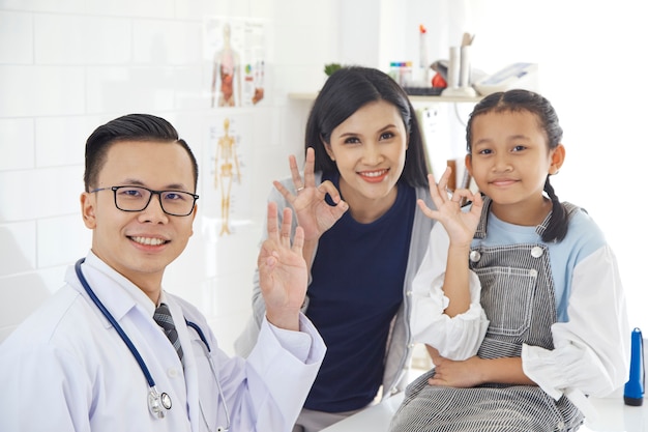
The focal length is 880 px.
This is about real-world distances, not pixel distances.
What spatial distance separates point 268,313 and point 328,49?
237 centimetres

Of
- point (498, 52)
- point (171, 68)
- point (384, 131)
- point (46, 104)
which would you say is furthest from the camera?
point (498, 52)

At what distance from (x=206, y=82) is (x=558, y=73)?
1.43 meters

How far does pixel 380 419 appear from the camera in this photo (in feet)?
6.42

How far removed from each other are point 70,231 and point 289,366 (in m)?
1.25

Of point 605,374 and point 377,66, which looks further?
point 377,66

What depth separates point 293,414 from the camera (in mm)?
1669

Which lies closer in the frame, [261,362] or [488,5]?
[261,362]

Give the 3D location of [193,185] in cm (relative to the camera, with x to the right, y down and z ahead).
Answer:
(-22, -5, 150)

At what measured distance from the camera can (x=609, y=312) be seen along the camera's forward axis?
1767mm

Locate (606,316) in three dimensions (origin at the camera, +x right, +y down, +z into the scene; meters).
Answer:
(0.56, 0.20, 1.77)

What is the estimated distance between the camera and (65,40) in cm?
258

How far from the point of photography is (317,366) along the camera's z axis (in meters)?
1.66

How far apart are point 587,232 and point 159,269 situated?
916mm

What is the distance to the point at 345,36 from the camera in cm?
391

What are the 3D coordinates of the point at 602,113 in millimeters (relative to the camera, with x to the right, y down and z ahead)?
(1107, -407, 3506)

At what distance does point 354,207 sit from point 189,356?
84 centimetres

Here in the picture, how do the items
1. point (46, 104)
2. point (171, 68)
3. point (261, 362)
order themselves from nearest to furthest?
point (261, 362), point (46, 104), point (171, 68)

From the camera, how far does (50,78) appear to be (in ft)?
8.31

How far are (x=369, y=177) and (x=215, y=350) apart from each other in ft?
1.97

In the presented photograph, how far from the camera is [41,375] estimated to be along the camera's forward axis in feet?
3.92

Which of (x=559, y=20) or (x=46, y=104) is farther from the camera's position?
(x=559, y=20)

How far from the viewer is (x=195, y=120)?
3.15 meters
